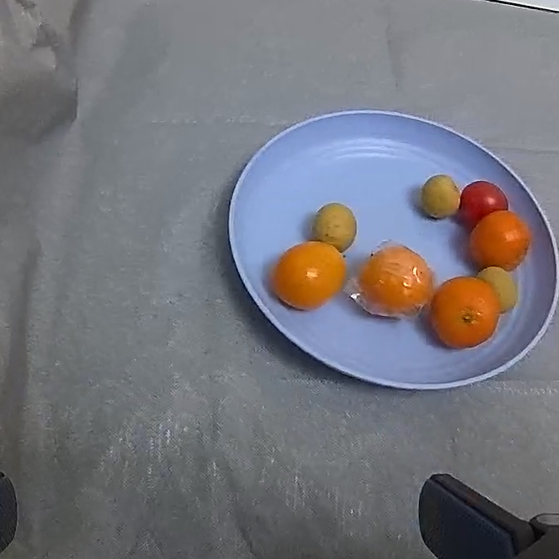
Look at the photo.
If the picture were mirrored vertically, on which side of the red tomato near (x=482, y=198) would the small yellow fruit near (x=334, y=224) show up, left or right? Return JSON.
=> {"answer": "left"}
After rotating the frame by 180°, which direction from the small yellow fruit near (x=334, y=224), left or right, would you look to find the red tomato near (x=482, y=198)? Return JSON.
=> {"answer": "left"}
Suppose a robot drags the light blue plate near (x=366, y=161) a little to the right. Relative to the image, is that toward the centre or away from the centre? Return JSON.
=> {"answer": "away from the centre"}
